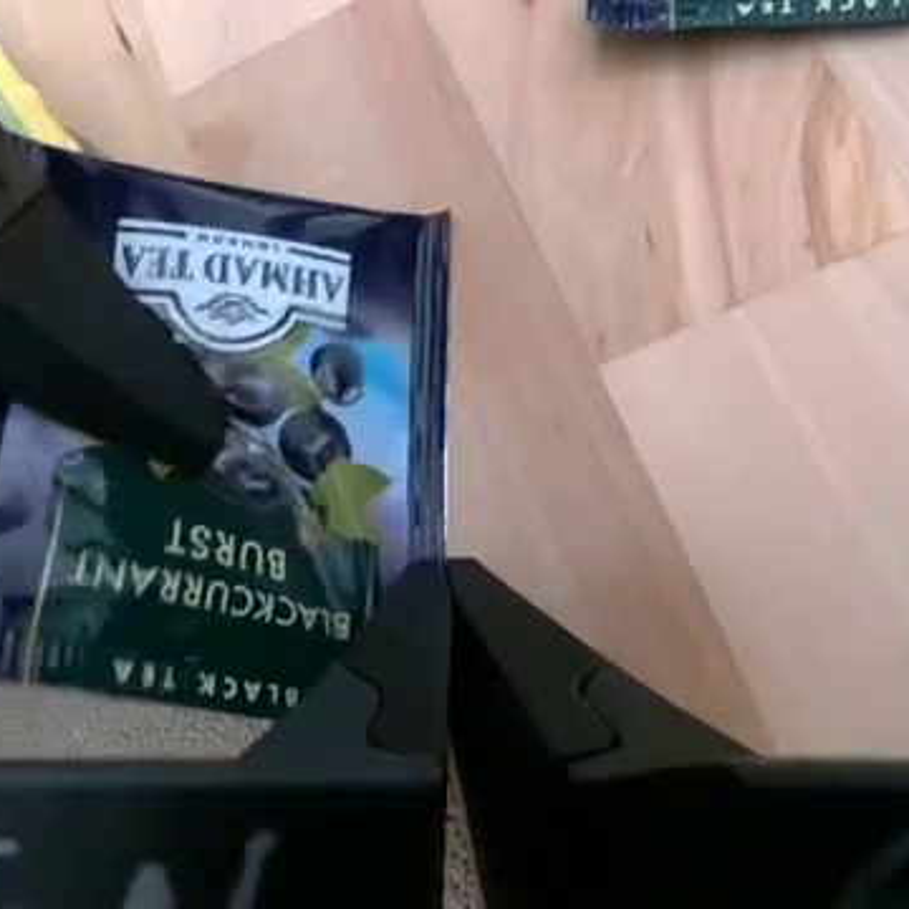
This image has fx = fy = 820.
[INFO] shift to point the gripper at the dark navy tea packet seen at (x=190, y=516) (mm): left by 33, then up by 14
